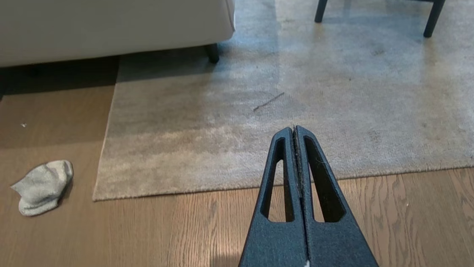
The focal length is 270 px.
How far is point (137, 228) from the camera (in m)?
0.718
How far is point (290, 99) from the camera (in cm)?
84.1
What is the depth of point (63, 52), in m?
0.754
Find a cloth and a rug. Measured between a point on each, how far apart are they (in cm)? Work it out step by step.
Cloth: pixel (40, 187), depth ≈ 72.4 cm
Rug: pixel (412, 103), depth ≈ 80.9 cm
Difference in the image plane ≈ 106.8 cm
Depth difference = 80.9 - 72.4 = 8.5 cm
Distance = √(difference in the image plane² + depth difference²) = √(106.8² + 8.5²) = 107.1 cm
